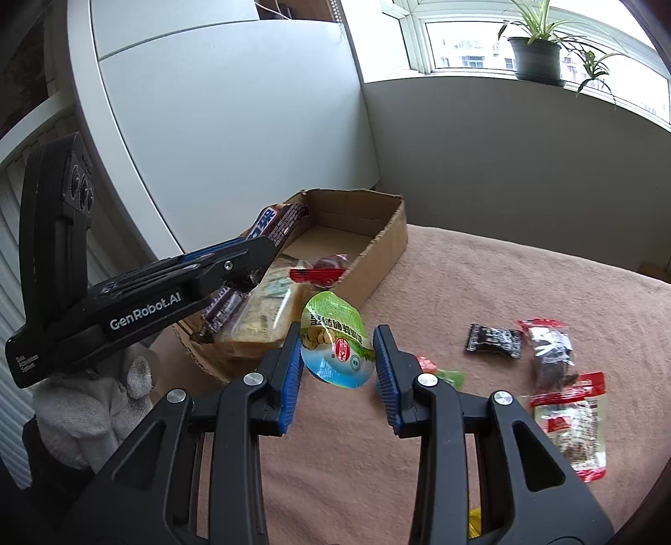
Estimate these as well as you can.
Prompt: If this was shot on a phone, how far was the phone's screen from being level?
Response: about 49°

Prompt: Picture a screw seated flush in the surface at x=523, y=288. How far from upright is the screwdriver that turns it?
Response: about 0°

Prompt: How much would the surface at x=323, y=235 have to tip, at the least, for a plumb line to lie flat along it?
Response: about 88°

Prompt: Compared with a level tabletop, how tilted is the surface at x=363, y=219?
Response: about 81°

